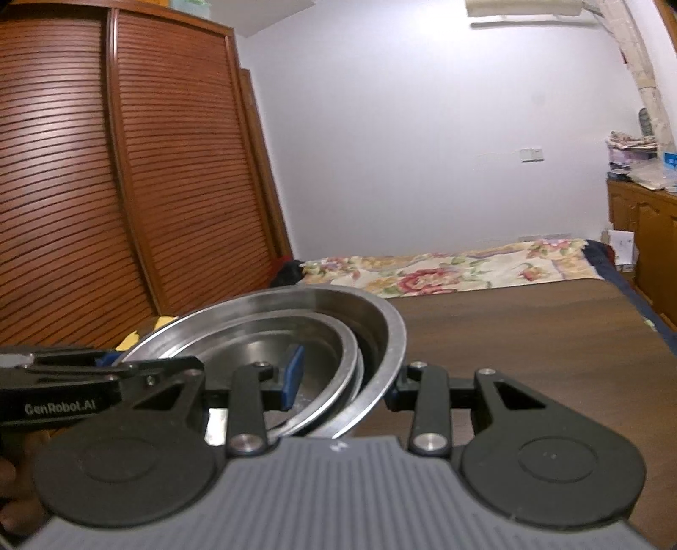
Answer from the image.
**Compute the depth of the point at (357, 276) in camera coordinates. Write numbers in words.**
Four feet.

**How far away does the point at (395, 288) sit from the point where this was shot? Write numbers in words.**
Four feet.

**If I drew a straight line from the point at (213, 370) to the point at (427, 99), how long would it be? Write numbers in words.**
Seven feet.

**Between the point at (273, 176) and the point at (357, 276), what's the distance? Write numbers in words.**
Five feet.

